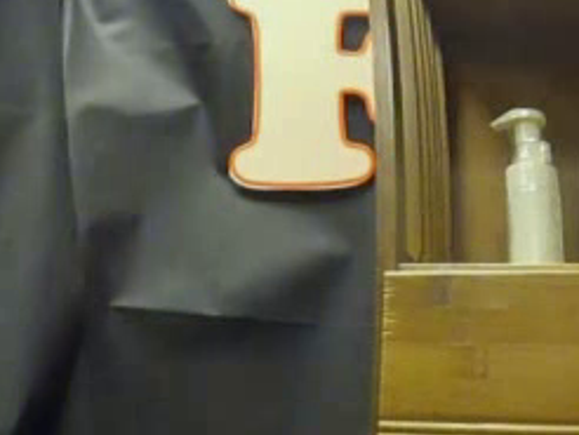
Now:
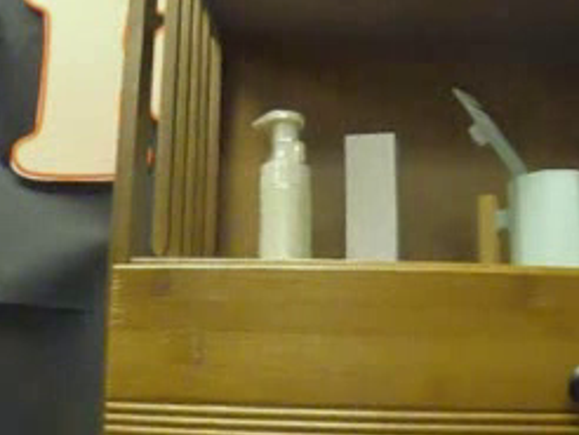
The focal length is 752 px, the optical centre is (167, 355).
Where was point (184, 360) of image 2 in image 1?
[466, 374]
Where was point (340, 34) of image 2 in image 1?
[559, 29]
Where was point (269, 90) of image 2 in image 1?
[494, 90]
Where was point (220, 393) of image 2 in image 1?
[504, 409]
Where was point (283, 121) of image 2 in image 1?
[525, 120]
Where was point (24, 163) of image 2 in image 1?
[244, 172]
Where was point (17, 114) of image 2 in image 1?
[232, 121]
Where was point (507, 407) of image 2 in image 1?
out of view
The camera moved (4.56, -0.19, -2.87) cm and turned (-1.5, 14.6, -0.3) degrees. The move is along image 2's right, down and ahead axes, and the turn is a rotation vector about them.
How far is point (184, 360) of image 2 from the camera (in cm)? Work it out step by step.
Match in image 1: (466, 374)
Lens distortion: too large to triangulate
Estimated depth ≈ 41.1 cm
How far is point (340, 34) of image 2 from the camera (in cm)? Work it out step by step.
Match in image 1: (559, 29)
Lens distortion: too large to triangulate
Estimated depth ≈ 69.8 cm
